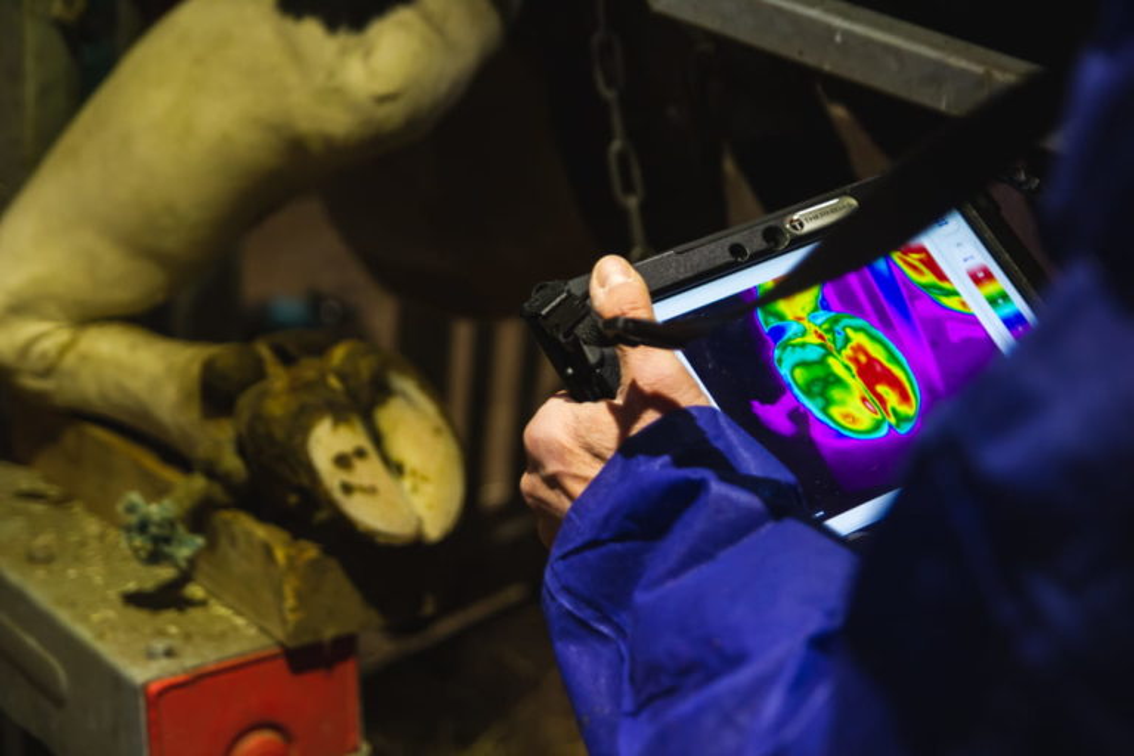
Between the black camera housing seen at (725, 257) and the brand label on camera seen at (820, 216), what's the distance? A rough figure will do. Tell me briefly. About 0.05 m, straight-line.
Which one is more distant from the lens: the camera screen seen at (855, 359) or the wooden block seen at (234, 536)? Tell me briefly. The wooden block is the more distant one.
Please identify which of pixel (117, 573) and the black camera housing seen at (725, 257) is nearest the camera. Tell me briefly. That would be the black camera housing seen at (725, 257).
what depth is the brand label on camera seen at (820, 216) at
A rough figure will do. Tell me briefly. I'd estimate 1.03 m.
